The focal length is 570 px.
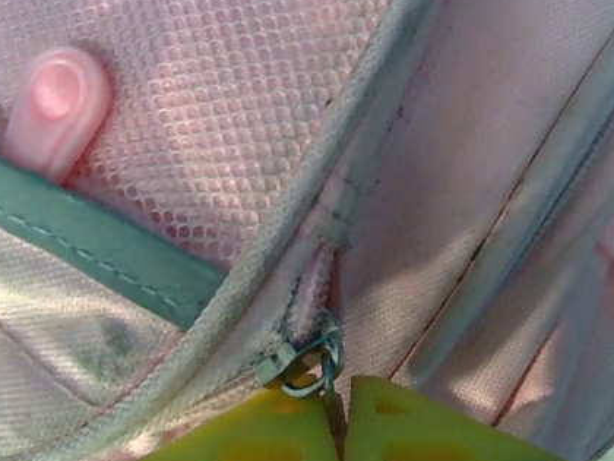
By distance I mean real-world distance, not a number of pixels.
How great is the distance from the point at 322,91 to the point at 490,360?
0.072m

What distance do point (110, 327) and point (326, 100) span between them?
0.047m

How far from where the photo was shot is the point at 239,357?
0.087 m

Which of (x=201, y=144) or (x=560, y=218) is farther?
(x=560, y=218)

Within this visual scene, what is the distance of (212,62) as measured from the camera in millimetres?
89

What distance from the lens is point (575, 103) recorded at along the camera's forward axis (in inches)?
4.12

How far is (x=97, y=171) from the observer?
92mm

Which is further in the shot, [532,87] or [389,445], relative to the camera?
[532,87]

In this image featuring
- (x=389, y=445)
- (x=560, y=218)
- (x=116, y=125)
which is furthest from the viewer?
(x=560, y=218)

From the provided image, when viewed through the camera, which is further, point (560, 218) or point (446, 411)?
point (560, 218)

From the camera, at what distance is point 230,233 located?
0.286 feet

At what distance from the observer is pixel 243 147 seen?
0.287 ft

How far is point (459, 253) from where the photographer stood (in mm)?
113

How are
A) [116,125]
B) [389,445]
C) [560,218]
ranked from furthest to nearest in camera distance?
[560,218]
[116,125]
[389,445]

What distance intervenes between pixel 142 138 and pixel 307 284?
0.035 meters

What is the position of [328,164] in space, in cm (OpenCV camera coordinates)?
(0.3, -1.0, 8.6)

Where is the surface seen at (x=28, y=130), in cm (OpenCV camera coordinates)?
(-4.4, -1.6, 9.2)

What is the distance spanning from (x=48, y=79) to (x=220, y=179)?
0.107 feet

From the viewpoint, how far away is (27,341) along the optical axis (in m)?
0.094

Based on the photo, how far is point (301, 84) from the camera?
88 mm

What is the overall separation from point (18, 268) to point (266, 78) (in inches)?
1.90

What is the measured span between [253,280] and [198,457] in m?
0.024

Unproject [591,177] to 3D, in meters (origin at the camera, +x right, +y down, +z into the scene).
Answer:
(0.059, -0.011, 0.115)
